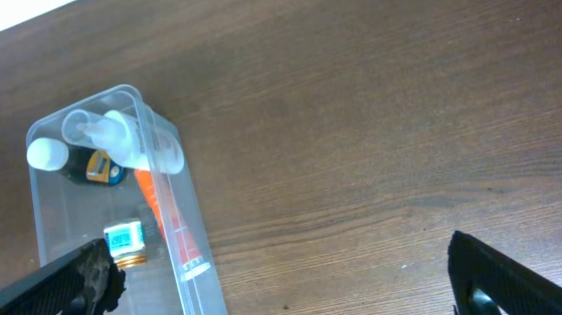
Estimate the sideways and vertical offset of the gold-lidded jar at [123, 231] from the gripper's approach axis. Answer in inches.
Left by 6.3 in; down by 6.7 in
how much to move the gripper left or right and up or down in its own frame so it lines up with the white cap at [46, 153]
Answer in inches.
Left by 8.2 in; down by 2.7 in
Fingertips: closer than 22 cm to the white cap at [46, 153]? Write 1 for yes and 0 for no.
0
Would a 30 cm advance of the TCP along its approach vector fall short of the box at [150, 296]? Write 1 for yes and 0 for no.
0
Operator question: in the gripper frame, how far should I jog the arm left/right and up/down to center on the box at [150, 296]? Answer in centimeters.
Left by 13.5 cm; down by 24.9 cm
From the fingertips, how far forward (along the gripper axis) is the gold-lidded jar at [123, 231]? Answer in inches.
Approx. 8.3 in
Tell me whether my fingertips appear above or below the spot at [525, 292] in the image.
Above
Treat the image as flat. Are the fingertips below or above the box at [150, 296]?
Above
